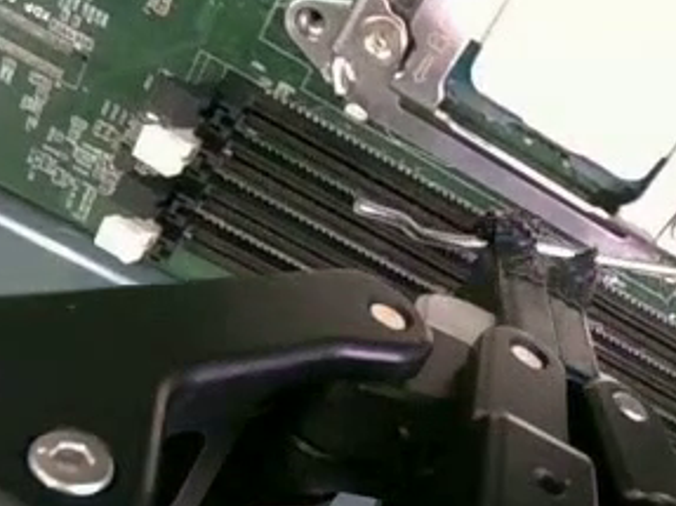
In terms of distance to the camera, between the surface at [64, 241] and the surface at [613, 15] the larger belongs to the surface at [64, 241].
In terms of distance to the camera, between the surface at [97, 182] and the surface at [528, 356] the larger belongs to the surface at [97, 182].
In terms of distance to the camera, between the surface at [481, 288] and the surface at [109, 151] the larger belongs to the surface at [109, 151].
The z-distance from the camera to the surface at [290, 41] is 178 mm.
